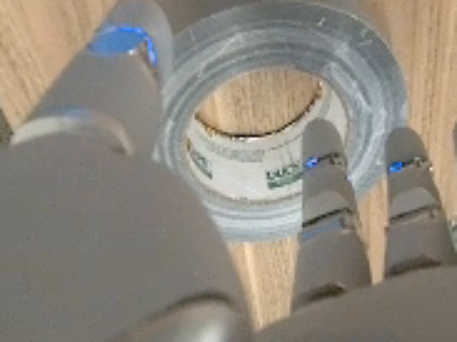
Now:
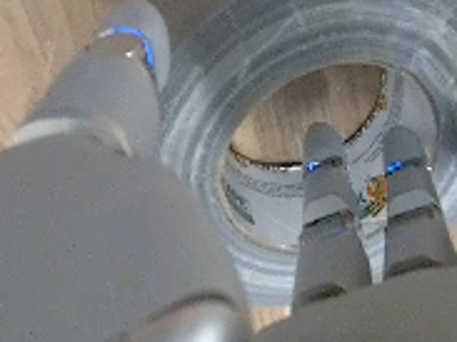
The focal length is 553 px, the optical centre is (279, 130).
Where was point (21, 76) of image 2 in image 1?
[64, 51]
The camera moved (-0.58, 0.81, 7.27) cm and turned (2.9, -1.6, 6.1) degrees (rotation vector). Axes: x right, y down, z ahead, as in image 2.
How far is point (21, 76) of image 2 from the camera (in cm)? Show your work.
In image 1: (64, 51)
Lens distortion: small, but non-square pixels can throw off triangulation
Estimated depth ≈ 19.4 cm
